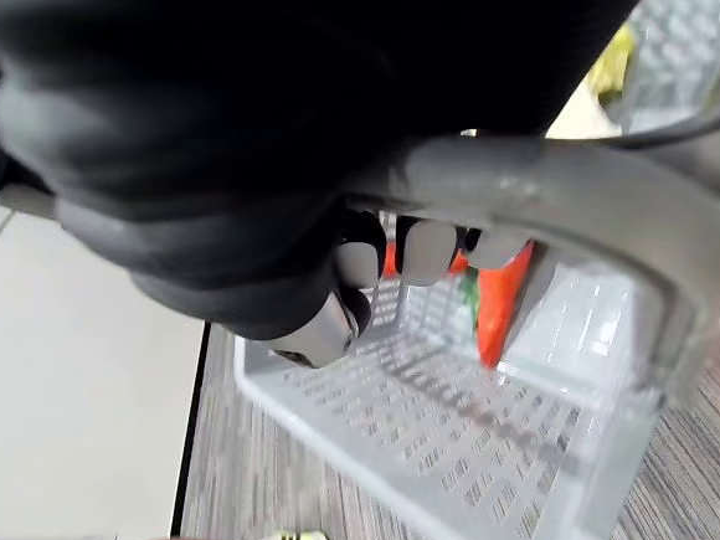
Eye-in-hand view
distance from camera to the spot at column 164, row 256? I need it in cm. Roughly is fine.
6 centimetres
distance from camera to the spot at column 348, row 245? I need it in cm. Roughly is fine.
10 centimetres
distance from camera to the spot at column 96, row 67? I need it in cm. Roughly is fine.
4 centimetres
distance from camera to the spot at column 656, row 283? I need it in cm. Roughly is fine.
5 centimetres
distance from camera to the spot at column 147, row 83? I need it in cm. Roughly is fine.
4 centimetres
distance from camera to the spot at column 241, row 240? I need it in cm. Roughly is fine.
6 centimetres
